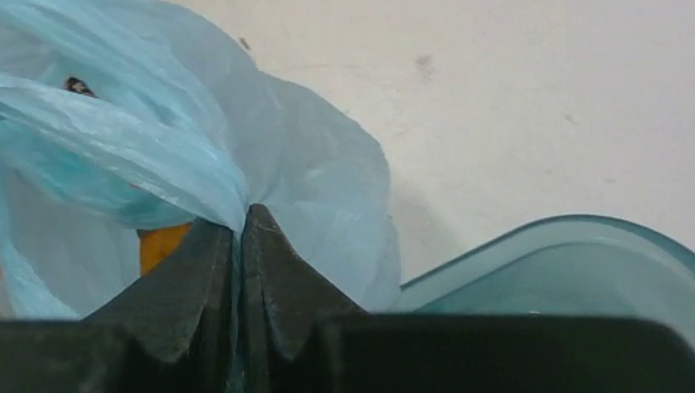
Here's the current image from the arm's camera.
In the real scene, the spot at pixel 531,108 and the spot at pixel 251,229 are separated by 0.364 m, point to point.
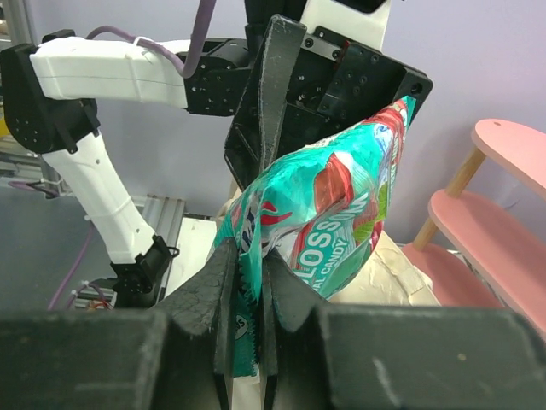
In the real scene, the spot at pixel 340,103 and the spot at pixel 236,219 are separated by 0.160 m, point to point.
